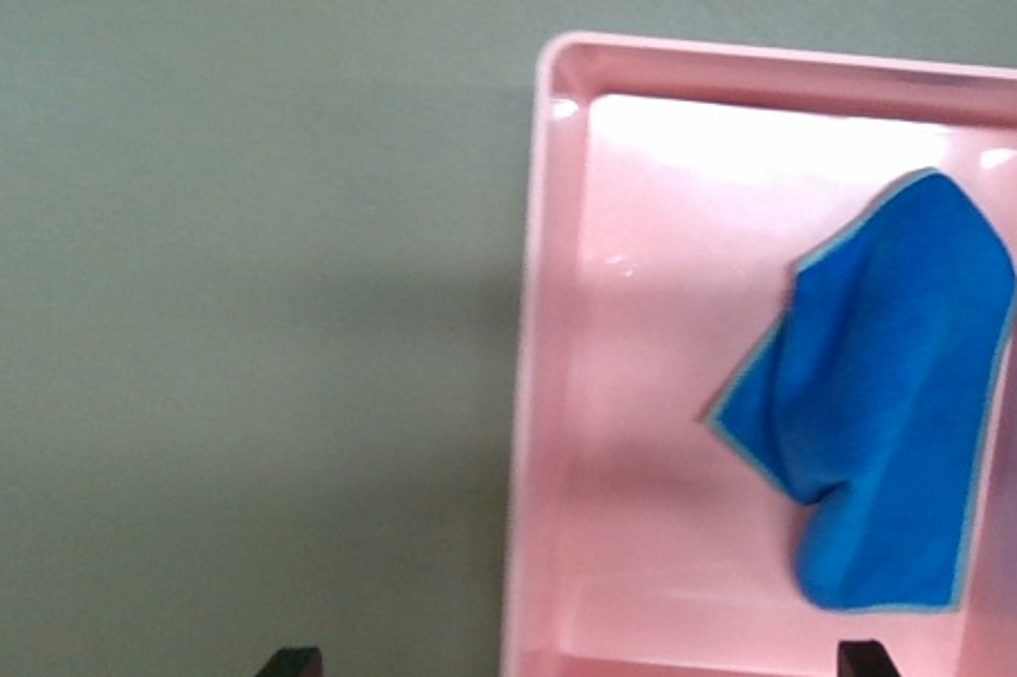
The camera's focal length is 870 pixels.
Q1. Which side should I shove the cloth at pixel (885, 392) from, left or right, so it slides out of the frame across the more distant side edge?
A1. Right

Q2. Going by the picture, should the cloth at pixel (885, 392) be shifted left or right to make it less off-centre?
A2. Left

